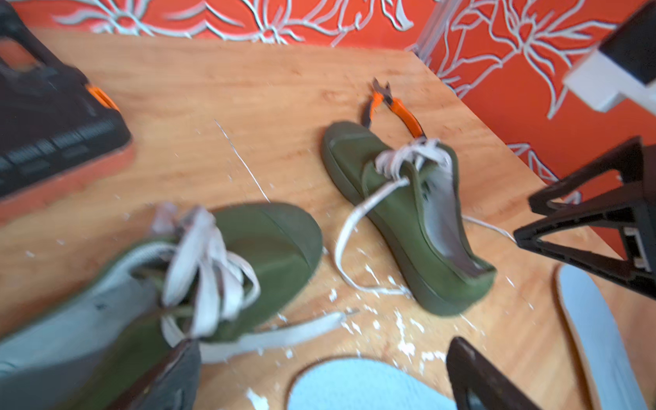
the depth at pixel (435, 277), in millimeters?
256 millimeters
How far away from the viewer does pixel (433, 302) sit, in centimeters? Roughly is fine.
27 centimeters
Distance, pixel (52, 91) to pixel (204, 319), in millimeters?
237 millimeters
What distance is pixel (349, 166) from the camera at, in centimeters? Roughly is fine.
31 centimeters
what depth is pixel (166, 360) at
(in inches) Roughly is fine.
3 inches
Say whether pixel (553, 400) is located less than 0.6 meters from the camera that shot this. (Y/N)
Y
